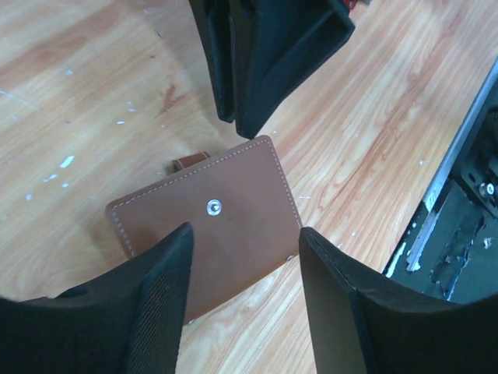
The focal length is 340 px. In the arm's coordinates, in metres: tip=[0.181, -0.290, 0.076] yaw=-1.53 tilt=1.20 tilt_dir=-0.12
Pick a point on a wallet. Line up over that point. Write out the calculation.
Wallet: at (240, 183)
Where the gripper would land: (216, 244)
Gap right in the image ≈ 0.009 m
Gap up in the image ≈ 0.035 m
Image right, in the arm's axes = (cos(yaw), sin(yaw)) = (cos(-1.53), sin(-1.53)) = (0.041, -0.999)
Image up, in the arm's axes = (-sin(yaw), cos(yaw)) = (0.999, 0.041)
Move = gap right · image right + gap up · image up = 0.009 · (0.041, -0.999) + 0.035 · (0.999, 0.041) = (0.035, -0.008) m
New position = tip + move = (0.181, -0.290) + (0.035, -0.008) = (0.216, -0.298) m
Distance to move = √(0.035² + (-0.008)²) = 0.036 m
Lined up before moving (within 0.02 m)? 0.036 ≥ 0.02, so no
